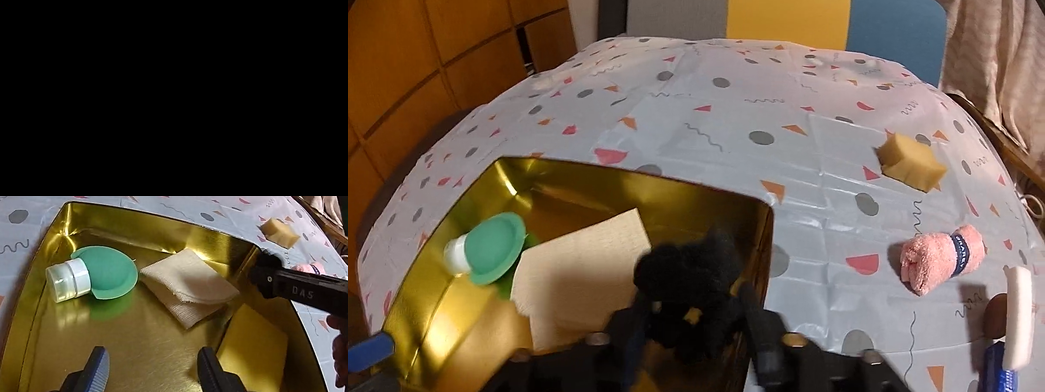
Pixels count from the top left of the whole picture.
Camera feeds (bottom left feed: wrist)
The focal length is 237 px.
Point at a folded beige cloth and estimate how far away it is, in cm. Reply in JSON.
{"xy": [188, 286], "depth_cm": 24.8}
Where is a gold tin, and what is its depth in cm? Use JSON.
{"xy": [31, 298], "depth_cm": 18.0}
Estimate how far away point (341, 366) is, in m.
0.155
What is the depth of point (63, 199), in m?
0.346
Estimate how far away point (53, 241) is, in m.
0.236
